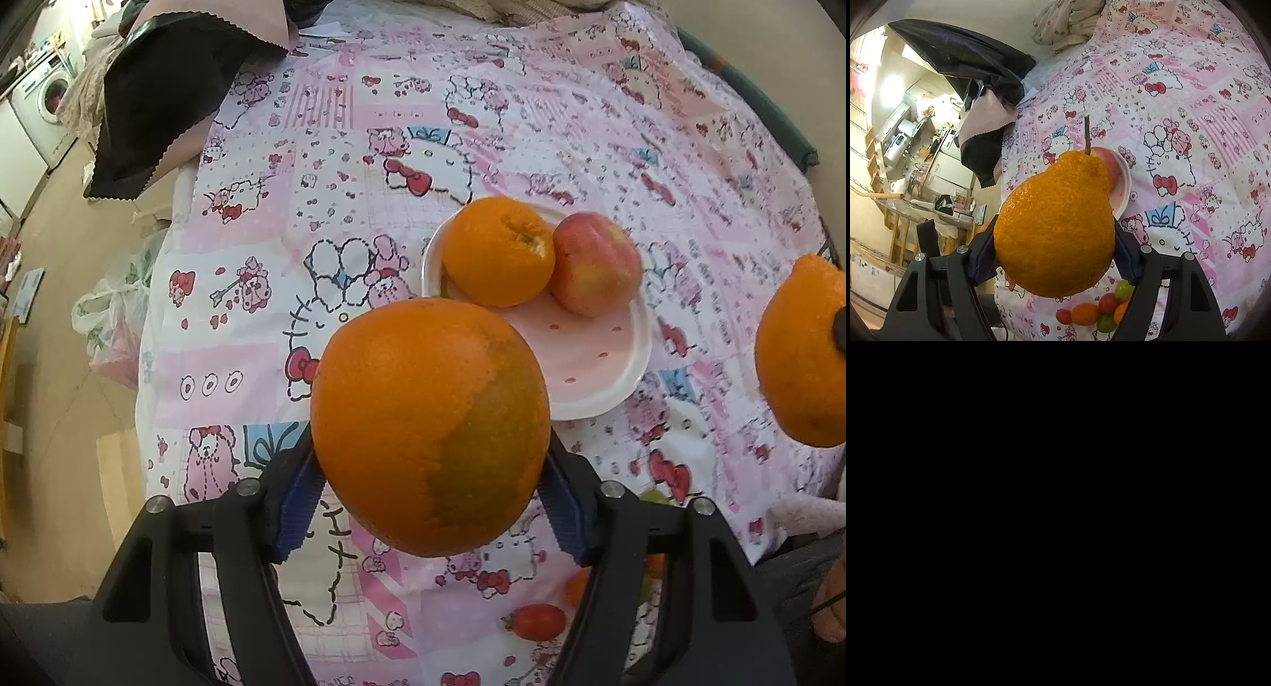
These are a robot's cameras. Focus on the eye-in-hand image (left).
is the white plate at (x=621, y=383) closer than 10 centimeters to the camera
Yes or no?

no

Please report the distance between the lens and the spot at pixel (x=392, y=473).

The spot at pixel (x=392, y=473) is at a depth of 7.6 centimeters.

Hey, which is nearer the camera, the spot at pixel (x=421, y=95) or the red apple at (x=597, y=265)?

Looking at the spot at pixel (x=421, y=95) and the red apple at (x=597, y=265), the camera sits closer to the red apple at (x=597, y=265).

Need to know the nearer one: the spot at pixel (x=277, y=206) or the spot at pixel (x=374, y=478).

Between the spot at pixel (x=277, y=206) and the spot at pixel (x=374, y=478), the one closer to the camera is the spot at pixel (x=374, y=478).

